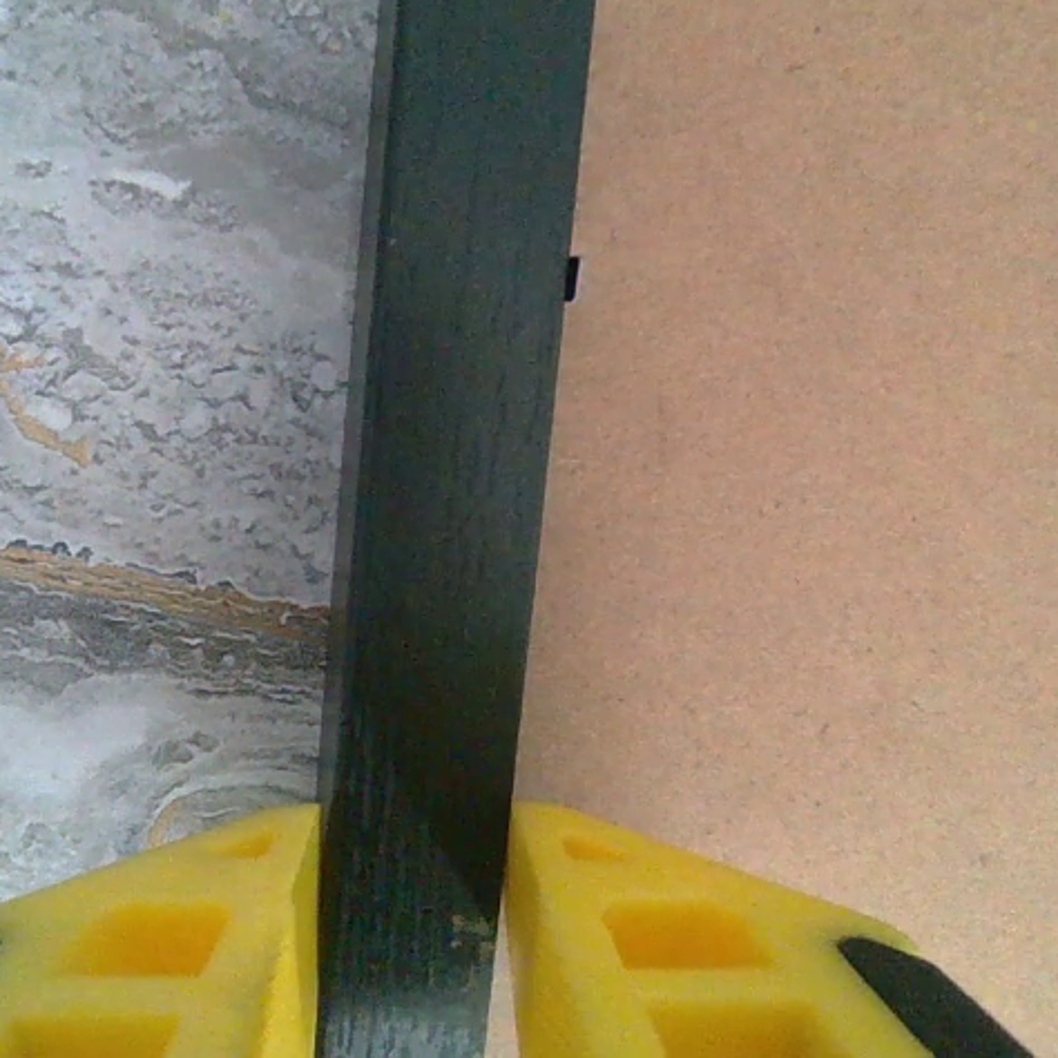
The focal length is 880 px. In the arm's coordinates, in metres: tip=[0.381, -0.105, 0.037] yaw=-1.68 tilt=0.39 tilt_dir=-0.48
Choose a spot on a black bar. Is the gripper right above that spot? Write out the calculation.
Black bar: pixel (478, 81)
Going straight down, the gripper lands at: (416, 853)
Gap right in the picture ≈ 0.005 m
Gap up in the picture ≈ 0.075 m
Picture right, in the arm's axes = (cos(yaw), sin(yaw)) = (cos(-1.68), sin(-1.68)) = (-0.109, -0.994)
Picture up, in the arm's axes = (-sin(yaw), cos(yaw)) = (0.994, -0.109)
Move = gap right * picture right + gap up * picture up = 0.005 * (-0.109, -0.994) + 0.075 * (0.994, -0.109) = (0.074, -0.013) m
New position = tip + move = (0.381, -0.105) + (0.074, -0.013) = (0.455, -0.118) m
Distance to move = sqrt(0.074^2 + (-0.013)^2) = 0.075 m
Lined up (within 0.02 m)? 0.075 >= 0.02, so no
